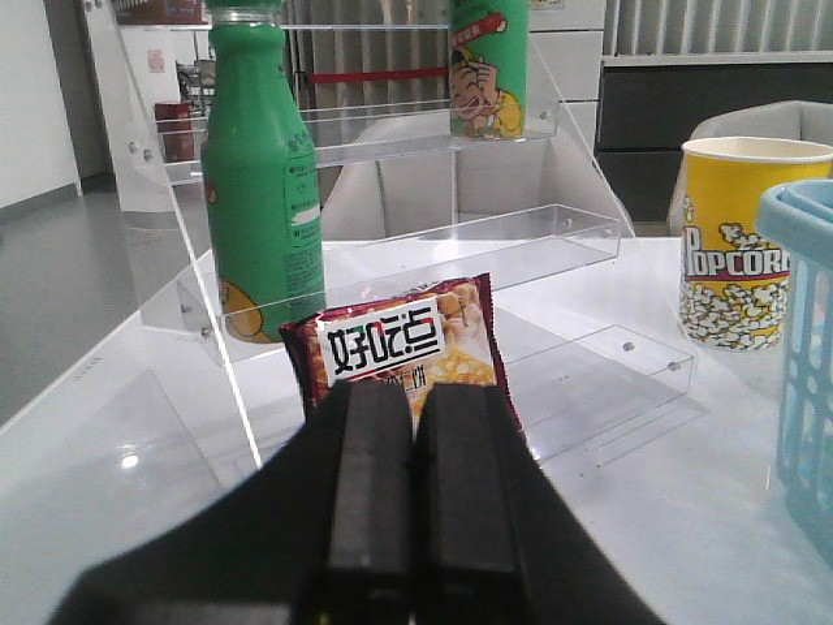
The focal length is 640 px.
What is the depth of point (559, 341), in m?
0.613
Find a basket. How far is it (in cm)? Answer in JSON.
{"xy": [807, 339], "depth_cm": 34.7}
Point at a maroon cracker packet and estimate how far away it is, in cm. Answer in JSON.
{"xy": [405, 344], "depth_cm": 37.6}
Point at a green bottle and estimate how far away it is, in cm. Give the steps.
Location: (262, 182)
Opposite edges: (203, 175), (317, 165)
Apparent span = √((317 − 203)² + (175 − 165)²) = 114 px
Physical span ≈ 6.4 cm
Distance from the camera = focal length × physical span / apparent span = 640 × 6.4 / 114 = 35.9 cm
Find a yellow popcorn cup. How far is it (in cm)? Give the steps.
Location: (736, 249)
Opposite edges: (754, 349), (756, 137)
Apparent span = √((756 − 754)² + (349 − 137)²) = 212 px
Physical span ≈ 19.7 cm
Distance from the camera = focal length × physical span / apparent span = 640 × 19.7 / 212 = 59.5 cm
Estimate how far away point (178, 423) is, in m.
0.493
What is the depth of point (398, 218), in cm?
104.9
